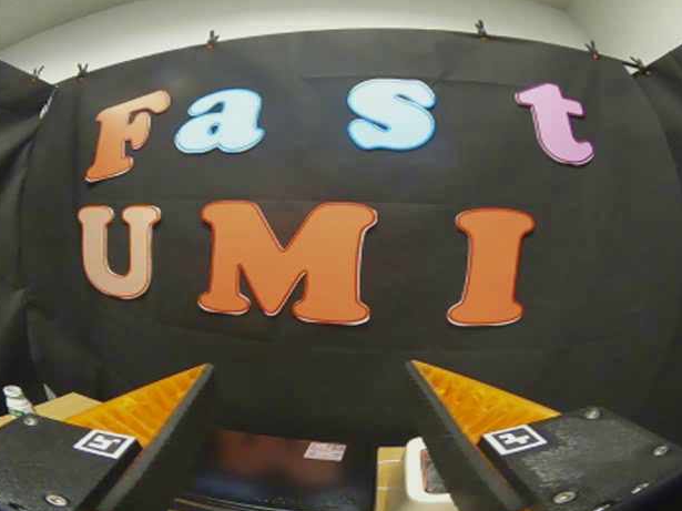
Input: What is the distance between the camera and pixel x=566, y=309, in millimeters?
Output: 648 mm
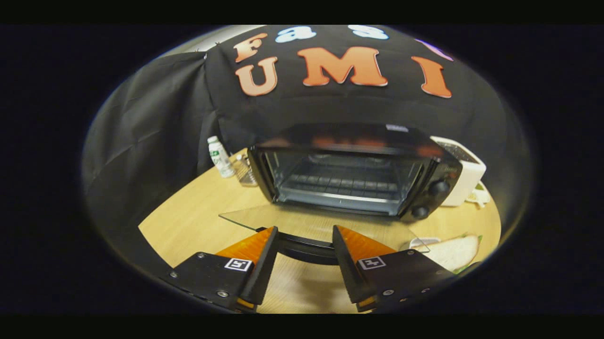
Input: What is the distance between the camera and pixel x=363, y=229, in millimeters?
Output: 286 mm
